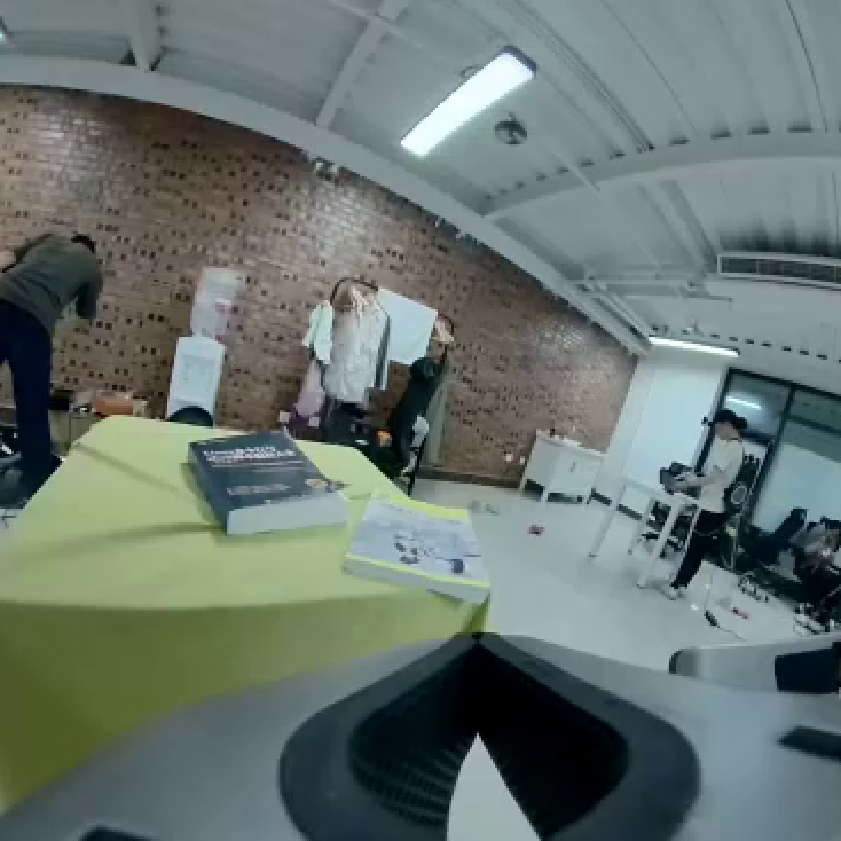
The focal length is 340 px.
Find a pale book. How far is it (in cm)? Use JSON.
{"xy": [415, 546], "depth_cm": 48.6}
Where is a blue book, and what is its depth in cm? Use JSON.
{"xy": [262, 480], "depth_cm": 45.3}
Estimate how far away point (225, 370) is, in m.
2.29
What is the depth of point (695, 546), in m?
2.40
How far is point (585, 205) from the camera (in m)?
2.51
